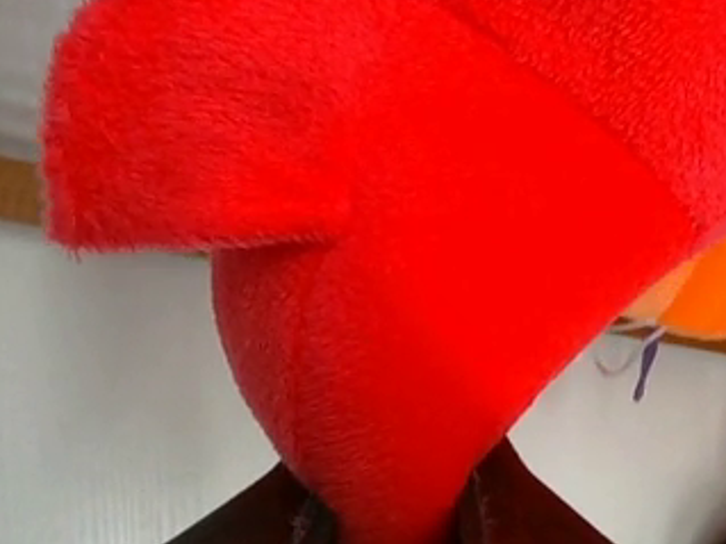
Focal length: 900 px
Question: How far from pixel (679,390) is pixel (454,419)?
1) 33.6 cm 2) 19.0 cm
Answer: 1) 33.6 cm

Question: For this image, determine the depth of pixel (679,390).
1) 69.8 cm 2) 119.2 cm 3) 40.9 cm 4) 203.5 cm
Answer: 3) 40.9 cm

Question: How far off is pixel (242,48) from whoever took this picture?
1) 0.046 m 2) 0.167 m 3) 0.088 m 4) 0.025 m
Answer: 3) 0.088 m

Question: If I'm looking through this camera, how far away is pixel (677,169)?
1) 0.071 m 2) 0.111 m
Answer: 2) 0.111 m

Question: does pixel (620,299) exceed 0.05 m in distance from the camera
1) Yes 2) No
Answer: 1) Yes

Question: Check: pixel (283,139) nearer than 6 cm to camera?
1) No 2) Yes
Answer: 1) No

